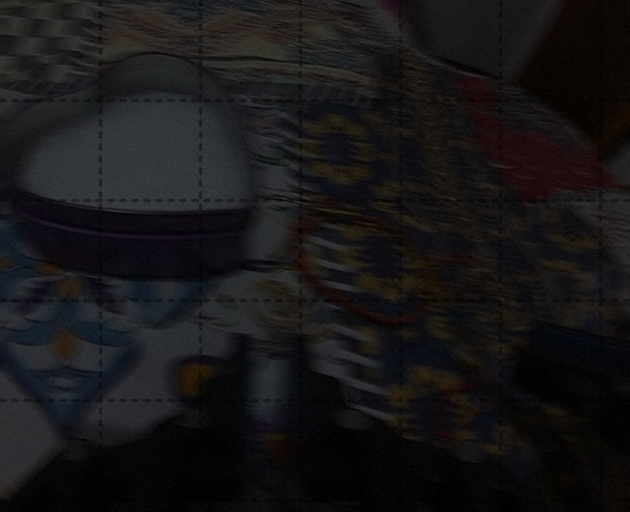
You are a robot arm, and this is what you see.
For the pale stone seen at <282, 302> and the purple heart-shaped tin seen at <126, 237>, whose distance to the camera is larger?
The pale stone lies farther out.
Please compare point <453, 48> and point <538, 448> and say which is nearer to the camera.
It looks like point <538, 448> is nearer.
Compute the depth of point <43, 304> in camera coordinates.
Close to 10.0 cm.
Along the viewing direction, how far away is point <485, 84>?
About 28.3 cm from the camera.
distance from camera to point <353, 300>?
The camera is 14.6 cm from point <353, 300>.
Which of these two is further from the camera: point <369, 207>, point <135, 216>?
Point <369, 207>.
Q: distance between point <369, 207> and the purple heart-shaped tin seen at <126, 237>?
Approximately 12.4 cm.
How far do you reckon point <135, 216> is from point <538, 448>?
I'd say 18.0 cm.
